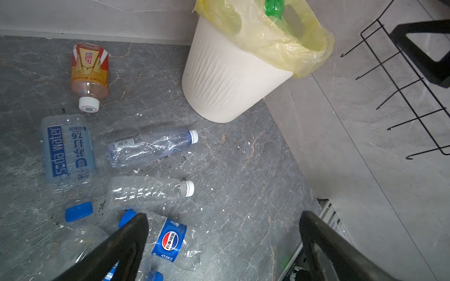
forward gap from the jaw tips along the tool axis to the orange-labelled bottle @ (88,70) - 0.267 meters
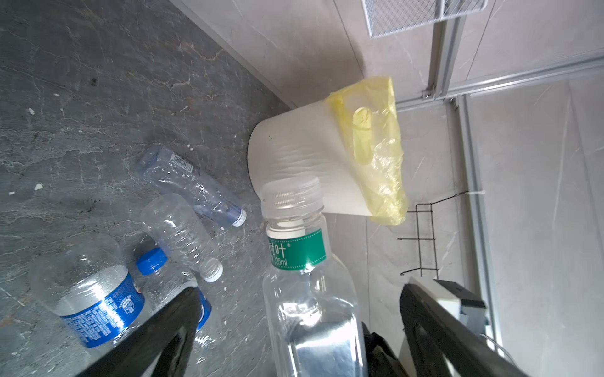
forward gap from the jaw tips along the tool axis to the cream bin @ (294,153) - 0.322 meters
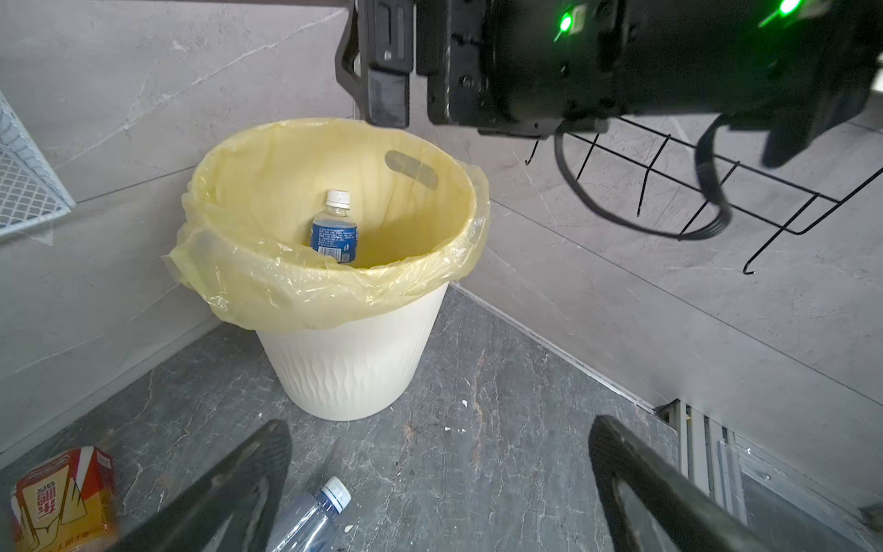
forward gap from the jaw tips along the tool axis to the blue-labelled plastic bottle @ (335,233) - 0.324 meters
